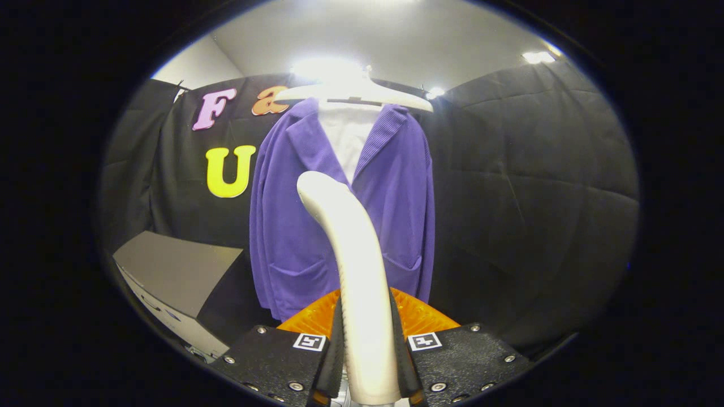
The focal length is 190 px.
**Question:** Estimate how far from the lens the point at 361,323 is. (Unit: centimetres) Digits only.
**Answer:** 8.8

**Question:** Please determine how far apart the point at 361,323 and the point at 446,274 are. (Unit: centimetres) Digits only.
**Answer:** 83.2

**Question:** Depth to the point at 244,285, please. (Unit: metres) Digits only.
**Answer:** 0.381

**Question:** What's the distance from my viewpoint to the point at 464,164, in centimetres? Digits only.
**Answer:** 74.9

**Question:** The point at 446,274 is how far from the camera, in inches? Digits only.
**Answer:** 30.5

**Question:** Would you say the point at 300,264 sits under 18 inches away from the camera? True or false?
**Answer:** True

